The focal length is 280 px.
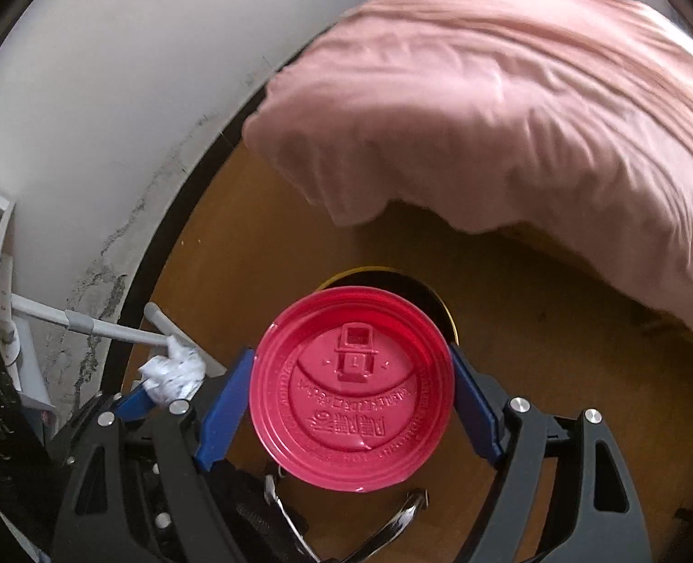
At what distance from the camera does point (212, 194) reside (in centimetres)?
93.2

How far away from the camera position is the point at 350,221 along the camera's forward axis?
46.2cm

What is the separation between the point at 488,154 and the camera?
0.253 m

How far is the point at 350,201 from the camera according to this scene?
41.4 cm

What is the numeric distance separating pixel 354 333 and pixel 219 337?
2.441 ft

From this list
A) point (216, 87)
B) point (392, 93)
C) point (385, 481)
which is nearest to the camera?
point (385, 481)

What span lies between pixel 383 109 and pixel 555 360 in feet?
2.154

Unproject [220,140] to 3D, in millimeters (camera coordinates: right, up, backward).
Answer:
(-491, 543, -909)

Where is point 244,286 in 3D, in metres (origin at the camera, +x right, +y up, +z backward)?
(-0.296, -0.014, -0.776)

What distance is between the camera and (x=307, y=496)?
56.5 cm

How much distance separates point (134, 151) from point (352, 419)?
97.1cm

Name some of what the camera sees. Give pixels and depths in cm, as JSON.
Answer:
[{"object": "red plastic cup lid", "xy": [352, 385], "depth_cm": 11.0}]

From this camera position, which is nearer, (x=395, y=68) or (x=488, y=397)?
(x=488, y=397)

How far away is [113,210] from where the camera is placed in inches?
25.18

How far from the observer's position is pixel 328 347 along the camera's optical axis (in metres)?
0.121

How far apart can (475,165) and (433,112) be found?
0.250 ft

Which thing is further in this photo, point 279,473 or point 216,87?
point 216,87

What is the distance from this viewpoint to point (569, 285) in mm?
557
